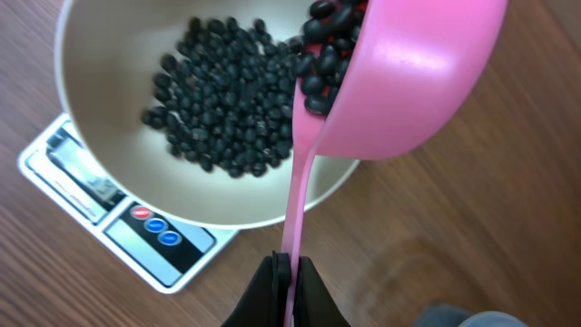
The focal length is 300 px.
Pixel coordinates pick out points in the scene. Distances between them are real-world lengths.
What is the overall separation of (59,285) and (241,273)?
0.142m

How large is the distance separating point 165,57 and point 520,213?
0.373 m

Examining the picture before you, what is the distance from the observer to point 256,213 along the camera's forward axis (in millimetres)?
168

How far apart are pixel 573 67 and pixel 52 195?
0.517m

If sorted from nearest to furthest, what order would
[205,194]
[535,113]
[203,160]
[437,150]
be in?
[205,194]
[203,160]
[437,150]
[535,113]

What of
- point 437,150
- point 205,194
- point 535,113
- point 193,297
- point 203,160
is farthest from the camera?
point 535,113

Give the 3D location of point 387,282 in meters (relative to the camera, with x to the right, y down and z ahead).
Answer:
(0.096, 0.116, 0.282)

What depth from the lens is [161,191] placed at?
0.543ft

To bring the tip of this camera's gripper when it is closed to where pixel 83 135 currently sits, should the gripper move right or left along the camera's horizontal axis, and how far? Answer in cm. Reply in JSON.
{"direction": "left", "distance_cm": 9.9}

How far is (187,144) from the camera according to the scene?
20.6cm

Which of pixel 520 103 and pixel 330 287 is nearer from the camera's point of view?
pixel 330 287

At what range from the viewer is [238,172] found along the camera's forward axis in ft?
0.700

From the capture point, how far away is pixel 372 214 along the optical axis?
0.279m

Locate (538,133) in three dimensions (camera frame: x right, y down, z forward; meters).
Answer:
(0.272, -0.031, 0.315)

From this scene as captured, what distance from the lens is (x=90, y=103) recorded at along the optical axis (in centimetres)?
15.4

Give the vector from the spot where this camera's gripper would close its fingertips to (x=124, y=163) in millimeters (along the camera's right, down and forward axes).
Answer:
(-89, -34, 65)

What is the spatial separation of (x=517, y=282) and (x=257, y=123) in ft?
1.064

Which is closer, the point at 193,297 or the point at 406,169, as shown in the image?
the point at 193,297

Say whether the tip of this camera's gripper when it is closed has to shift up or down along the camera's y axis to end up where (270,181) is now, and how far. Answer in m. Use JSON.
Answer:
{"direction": "up", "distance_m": 0.022}

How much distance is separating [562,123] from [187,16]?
39.4cm

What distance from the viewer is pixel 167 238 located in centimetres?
22.6

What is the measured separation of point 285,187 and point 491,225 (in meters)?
0.244

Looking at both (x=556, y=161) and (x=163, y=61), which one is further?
(x=556, y=161)

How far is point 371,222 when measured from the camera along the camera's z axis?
0.279 meters

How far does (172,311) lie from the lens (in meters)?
0.245

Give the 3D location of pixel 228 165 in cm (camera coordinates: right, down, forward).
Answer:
(-4.3, 0.2, 21.3)

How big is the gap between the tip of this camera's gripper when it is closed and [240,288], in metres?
0.182
